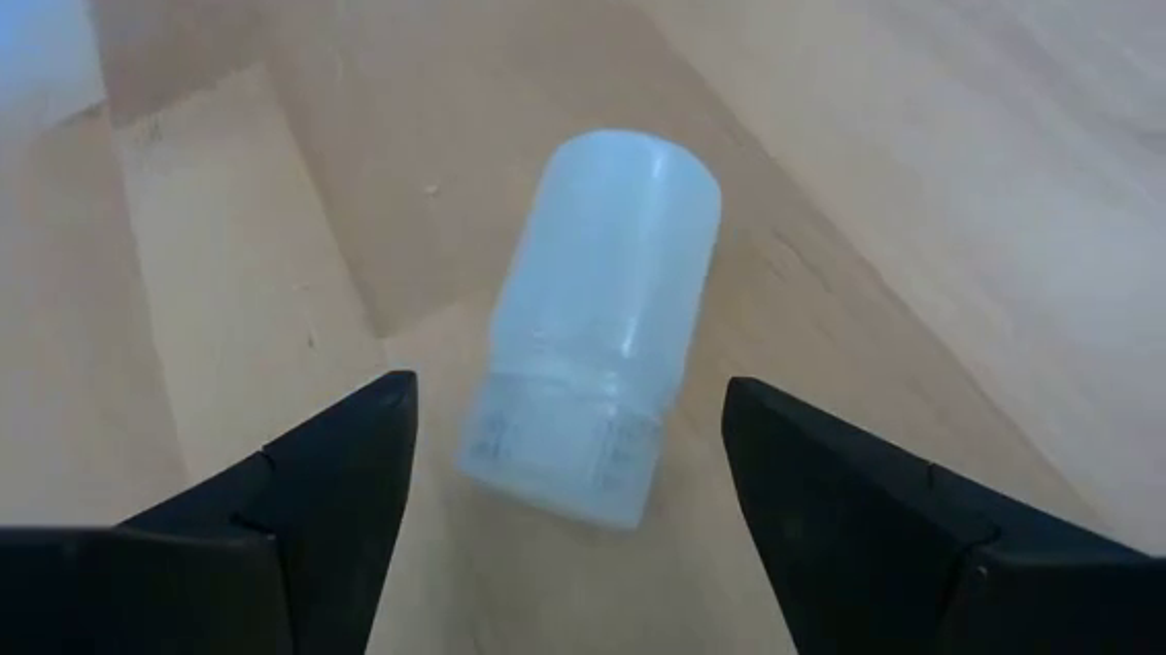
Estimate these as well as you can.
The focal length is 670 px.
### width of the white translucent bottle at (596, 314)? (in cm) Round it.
roughly 3 centimeters

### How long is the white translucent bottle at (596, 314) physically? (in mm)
I'd put the white translucent bottle at (596, 314) at 63 millimeters.

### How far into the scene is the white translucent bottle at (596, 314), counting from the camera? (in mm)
I'd estimate 106 millimeters.

